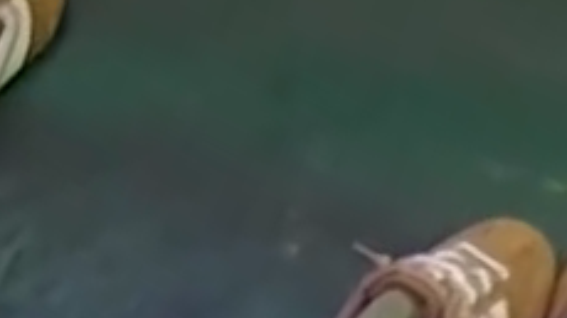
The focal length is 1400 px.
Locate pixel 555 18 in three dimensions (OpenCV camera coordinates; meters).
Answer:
(0.215, -0.111, 1.105)

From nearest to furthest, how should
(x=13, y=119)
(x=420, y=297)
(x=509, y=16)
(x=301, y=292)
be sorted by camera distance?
1. (x=420, y=297)
2. (x=301, y=292)
3. (x=13, y=119)
4. (x=509, y=16)

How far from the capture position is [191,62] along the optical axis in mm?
1035

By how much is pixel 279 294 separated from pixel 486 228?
0.455 feet

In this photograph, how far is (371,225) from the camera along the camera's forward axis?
97.6cm

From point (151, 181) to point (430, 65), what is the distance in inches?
9.97

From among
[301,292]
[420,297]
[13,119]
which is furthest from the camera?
[13,119]

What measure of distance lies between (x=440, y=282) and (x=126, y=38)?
356mm

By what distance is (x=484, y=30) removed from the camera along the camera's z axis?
1.100 meters

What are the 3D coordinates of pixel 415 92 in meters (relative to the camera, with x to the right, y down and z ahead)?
(0.099, -0.050, 1.053)

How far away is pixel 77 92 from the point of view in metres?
1.009

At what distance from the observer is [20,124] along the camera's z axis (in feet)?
3.234

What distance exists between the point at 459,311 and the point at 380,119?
26.6 cm

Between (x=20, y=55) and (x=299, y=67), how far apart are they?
0.681 feet

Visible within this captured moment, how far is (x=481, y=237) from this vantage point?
2.908 ft

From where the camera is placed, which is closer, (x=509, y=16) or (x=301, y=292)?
(x=301, y=292)

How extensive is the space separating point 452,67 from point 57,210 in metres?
0.333

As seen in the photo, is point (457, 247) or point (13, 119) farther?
point (13, 119)

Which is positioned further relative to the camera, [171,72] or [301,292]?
[171,72]

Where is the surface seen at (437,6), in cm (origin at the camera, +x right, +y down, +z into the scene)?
(12.2, -12.1, 110.9)

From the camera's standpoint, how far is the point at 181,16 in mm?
1070

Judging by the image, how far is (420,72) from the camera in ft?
3.496

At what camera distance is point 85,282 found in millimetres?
882
